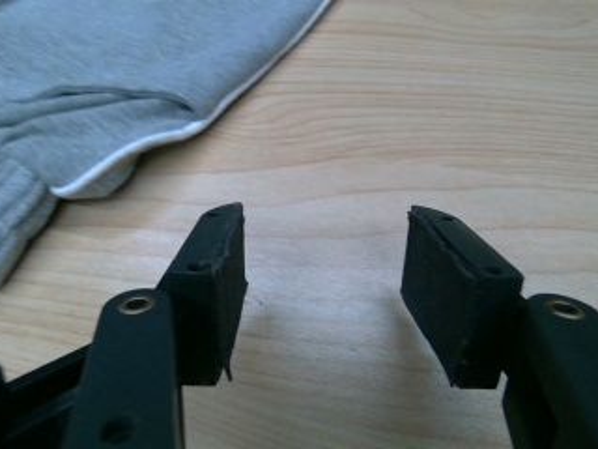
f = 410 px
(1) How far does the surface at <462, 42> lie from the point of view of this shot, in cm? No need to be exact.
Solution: 18 cm
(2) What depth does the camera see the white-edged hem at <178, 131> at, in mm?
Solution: 141 mm
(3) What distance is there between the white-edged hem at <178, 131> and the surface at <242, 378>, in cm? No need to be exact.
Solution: 8 cm
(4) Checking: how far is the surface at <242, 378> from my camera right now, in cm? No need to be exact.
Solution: 11 cm
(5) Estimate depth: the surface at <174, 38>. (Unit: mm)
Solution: 177 mm
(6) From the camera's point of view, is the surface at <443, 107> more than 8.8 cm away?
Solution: yes
